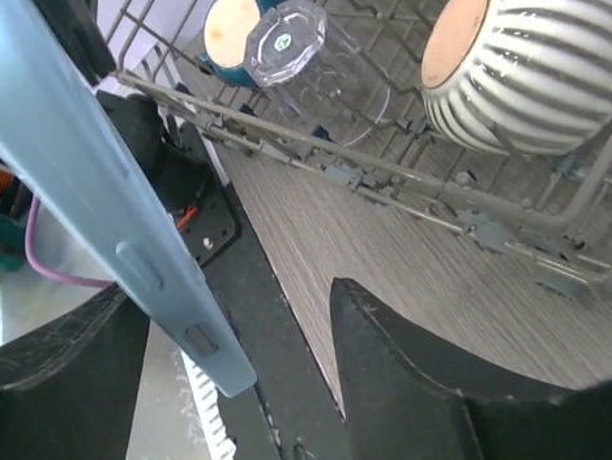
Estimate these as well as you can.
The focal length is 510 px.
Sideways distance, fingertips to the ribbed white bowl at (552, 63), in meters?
Right: 0.137 meters.
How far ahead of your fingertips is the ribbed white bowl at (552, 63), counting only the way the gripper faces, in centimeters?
About 11.8 centimeters.
